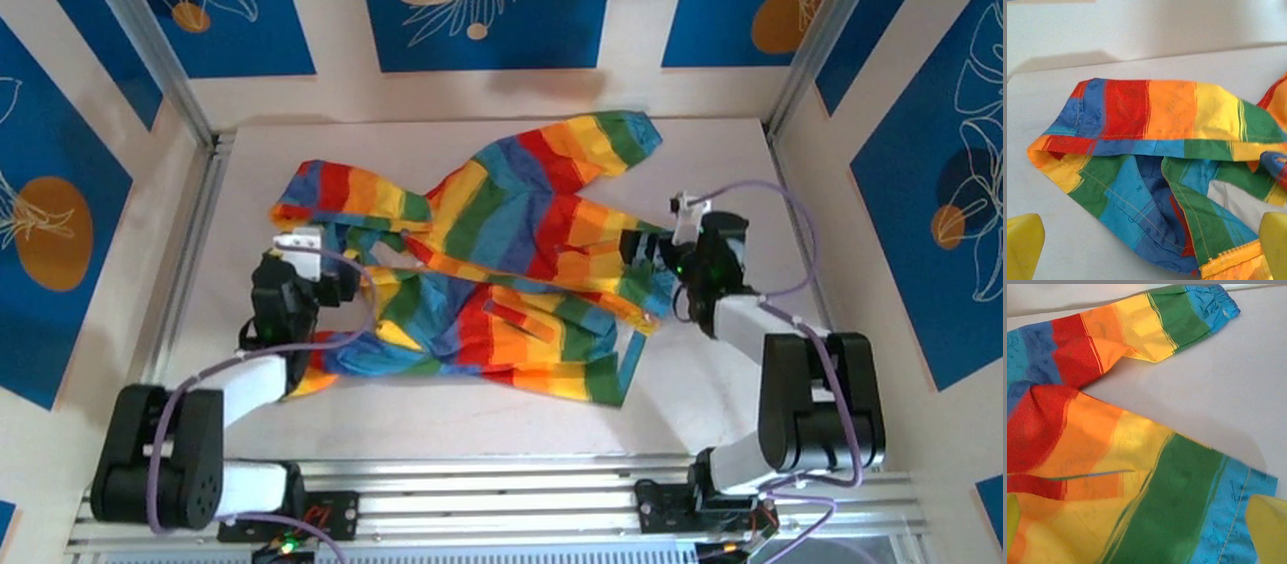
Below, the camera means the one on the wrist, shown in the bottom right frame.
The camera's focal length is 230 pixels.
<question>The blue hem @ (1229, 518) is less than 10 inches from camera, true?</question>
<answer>Yes</answer>
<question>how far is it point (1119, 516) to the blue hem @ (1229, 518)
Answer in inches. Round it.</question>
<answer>3</answer>
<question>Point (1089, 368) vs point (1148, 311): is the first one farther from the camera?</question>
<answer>No</answer>
